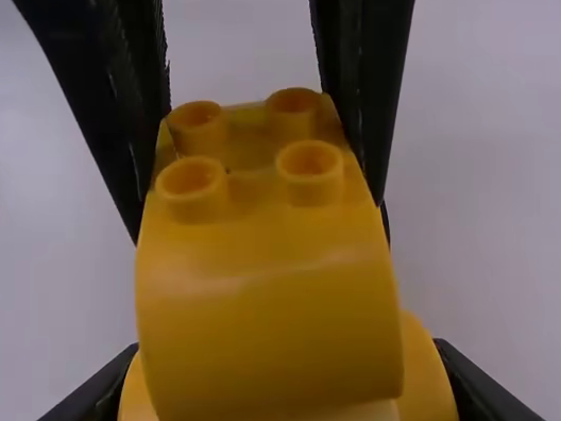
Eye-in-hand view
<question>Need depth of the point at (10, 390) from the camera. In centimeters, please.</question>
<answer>10.7 cm</answer>
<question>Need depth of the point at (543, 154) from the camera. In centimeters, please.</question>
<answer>14.9 cm</answer>
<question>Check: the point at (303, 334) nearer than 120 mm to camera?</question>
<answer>Yes</answer>
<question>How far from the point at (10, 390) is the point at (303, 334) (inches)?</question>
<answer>3.7 in</answer>
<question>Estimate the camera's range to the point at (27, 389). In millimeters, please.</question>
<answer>105 mm</answer>
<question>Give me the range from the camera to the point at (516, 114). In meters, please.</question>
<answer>0.166 m</answer>
